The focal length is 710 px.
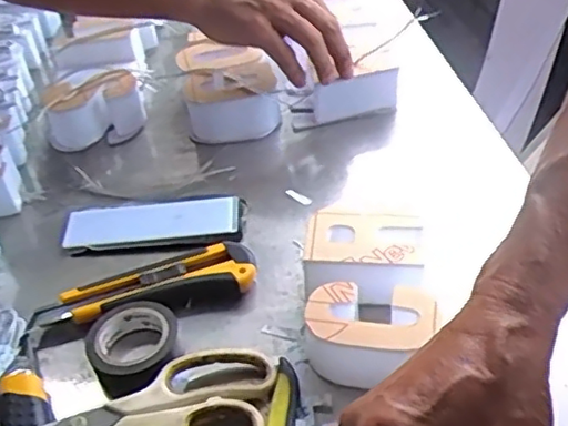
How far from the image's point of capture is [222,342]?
1.581 ft

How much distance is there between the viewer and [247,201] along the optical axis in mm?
588

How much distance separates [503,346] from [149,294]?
28.5 centimetres

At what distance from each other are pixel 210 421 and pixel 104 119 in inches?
13.39

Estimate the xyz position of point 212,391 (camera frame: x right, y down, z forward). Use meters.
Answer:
(-0.043, 0.108, 0.433)

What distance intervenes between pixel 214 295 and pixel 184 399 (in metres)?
0.093

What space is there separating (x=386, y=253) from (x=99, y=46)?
427 millimetres

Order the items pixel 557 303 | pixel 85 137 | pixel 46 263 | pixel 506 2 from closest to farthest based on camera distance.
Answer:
pixel 557 303 → pixel 46 263 → pixel 85 137 → pixel 506 2

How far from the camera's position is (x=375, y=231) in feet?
1.617

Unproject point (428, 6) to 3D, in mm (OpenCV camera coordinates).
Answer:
(507, -724, 2468)

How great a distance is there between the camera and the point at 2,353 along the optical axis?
18.47 inches

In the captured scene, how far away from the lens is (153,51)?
80.9cm

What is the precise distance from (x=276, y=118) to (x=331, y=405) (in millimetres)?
308

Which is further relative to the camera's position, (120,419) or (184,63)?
(184,63)

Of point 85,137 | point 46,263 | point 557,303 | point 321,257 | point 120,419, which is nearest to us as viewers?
point 557,303

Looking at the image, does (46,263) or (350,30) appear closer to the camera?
(46,263)

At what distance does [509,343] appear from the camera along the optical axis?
0.283 m

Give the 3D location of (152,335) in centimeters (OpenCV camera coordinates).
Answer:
(-9.1, 8.5, 49.3)

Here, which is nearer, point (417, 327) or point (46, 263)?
point (417, 327)

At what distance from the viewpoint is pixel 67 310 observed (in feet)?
1.634

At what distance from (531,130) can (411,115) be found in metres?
1.136

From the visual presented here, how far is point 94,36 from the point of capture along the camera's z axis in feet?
2.443

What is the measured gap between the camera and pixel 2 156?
0.597 meters
